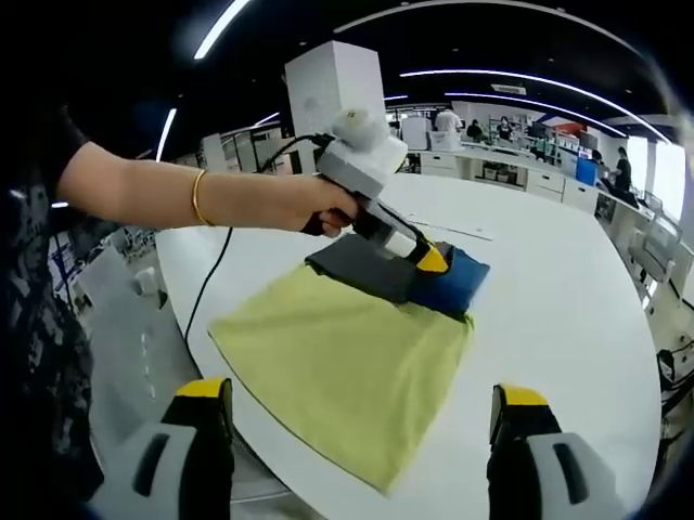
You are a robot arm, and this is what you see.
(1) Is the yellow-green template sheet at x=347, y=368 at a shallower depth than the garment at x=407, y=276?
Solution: Yep
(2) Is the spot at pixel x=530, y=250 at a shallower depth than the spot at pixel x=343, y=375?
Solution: Nope
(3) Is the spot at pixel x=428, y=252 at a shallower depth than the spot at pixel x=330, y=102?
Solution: Yep
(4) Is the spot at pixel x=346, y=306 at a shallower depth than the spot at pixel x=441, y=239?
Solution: Yep
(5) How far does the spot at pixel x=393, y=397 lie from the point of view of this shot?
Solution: 21.9 centimeters
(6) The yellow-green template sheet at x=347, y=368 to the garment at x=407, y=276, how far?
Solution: 19.2 centimeters
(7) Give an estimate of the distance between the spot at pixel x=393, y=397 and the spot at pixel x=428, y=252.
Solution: 16.1 centimeters
